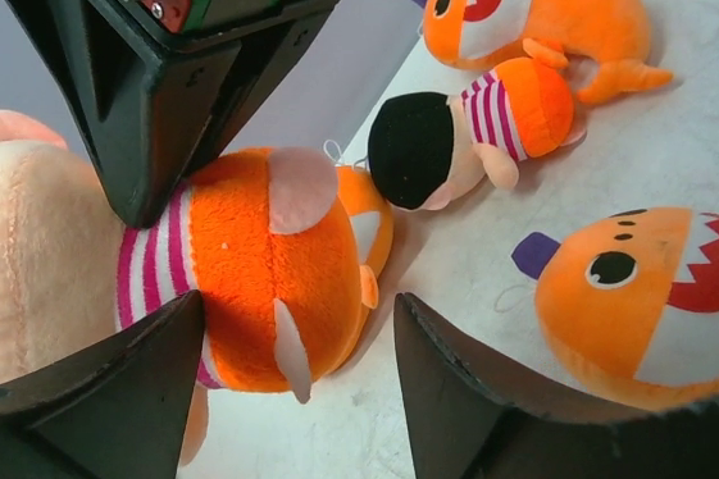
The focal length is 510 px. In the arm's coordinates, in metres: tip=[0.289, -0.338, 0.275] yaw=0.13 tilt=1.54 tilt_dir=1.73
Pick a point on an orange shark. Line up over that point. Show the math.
Orange shark: at (641, 302)
Spot straight below the gripper: (300, 301)
Gap right in the image ≈ 0.059 m
Gap up in the image ≈ 0.047 m
Image right, in the arm's axes = (cos(yaw), sin(yaw)) = (cos(0.13), sin(0.13)) = (0.992, 0.130)
Image up, in the arm's axes = (-sin(yaw), cos(yaw)) = (-0.130, 0.992)
Move = gap right · image right + gap up · image up = 0.059 · (0.992, 0.130) + 0.047 · (-0.130, 0.992) = (0.052, 0.054) m
New position = tip + move = (0.289, -0.338) + (0.052, 0.054) = (0.341, -0.284) m
Length of the move = √(0.052² + 0.054²) = 0.075 m
Lined up already (within 0.02 m)? 0.075 ≥ 0.02, so no
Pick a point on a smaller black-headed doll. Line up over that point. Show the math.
Smaller black-headed doll: at (462, 142)
Spot straight below the gripper: (300, 301)
Gap right in the image ≈ -0.022 m (as if seen from straight overhead; perspective puts the point's pixel right of the landing spot)
Gap up in the image ≈ 0.243 m
Image right, in the arm's axes = (cos(yaw), sin(yaw)) = (cos(0.13), sin(0.13)) = (0.992, 0.130)
Image up, in the arm's axes = (-sin(yaw), cos(yaw)) = (-0.130, 0.992)
Move = gap right · image right + gap up · image up = -0.022 · (0.992, 0.130) + 0.243 · (-0.130, 0.992) = (-0.053, 0.238) m
New position = tip + move = (0.289, -0.338) + (-0.053, 0.238) = (0.236, -0.100) m
Length of the move = √((-0.053)² + 0.238²) = 0.244 m
Lined up already (within 0.02 m)? 0.244 ≥ 0.02, so no
